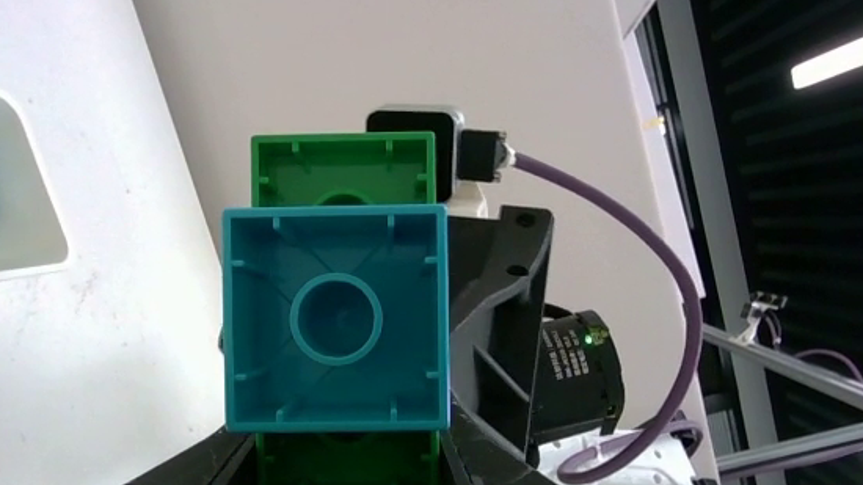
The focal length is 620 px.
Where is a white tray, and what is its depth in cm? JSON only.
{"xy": [16, 240], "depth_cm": 34.0}
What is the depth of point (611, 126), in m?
0.73
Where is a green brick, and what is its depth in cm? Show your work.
Position in the image: (350, 168)
Edges: (253, 171), (434, 167)
Apparent size = sqrt((434 - 253)^2 + (171 - 167)^2) = 181 px
Physical size ≈ 3.2 cm
Depth = focal length * physical size / apparent size = 620 * 3.2 / 181 = 11.0 cm
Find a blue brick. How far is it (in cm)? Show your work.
Position in the image: (336, 330)
Edges: (334, 208), (337, 431)
Apparent size = sqrt((337 - 334)^2 + (431 - 208)^2) = 223 px
Physical size ≈ 3.3 cm
Depth = focal length * physical size / apparent size = 620 * 3.3 / 223 = 9.2 cm
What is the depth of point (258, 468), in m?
0.11
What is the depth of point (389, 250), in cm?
9.7
